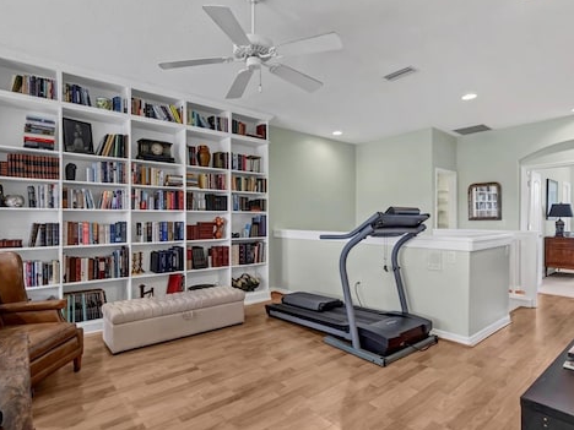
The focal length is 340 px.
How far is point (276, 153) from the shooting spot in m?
5.67

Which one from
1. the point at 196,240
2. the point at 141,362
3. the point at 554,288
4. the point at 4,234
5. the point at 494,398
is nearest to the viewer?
the point at 494,398

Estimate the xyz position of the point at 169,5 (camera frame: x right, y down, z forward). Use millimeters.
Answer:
(-869, -1545, 2547)

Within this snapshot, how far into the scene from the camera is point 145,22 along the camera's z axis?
2.76 metres

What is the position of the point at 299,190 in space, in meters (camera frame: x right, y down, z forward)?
(0.22, -0.42, 5.98)

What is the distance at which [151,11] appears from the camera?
2.62 metres

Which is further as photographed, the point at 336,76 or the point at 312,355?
the point at 336,76

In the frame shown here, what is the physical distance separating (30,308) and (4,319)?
0.19 metres

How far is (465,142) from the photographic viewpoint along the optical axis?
6.42m

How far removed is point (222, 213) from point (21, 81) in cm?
259

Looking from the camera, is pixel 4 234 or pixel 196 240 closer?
pixel 4 234

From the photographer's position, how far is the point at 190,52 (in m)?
3.24

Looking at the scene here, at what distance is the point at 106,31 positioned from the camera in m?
2.88

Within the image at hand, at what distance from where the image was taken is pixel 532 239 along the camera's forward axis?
468cm

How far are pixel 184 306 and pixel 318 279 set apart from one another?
2027 millimetres

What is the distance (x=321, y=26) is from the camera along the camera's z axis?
2813mm

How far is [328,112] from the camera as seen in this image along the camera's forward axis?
16.4 ft

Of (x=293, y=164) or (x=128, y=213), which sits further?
(x=293, y=164)

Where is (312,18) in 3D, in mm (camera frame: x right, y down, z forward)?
(192, -1523, 2701)

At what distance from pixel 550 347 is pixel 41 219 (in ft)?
17.2

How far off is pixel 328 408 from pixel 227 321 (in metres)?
1.86

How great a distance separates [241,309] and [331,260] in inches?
55.6

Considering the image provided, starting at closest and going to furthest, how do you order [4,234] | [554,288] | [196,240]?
1. [4,234]
2. [196,240]
3. [554,288]
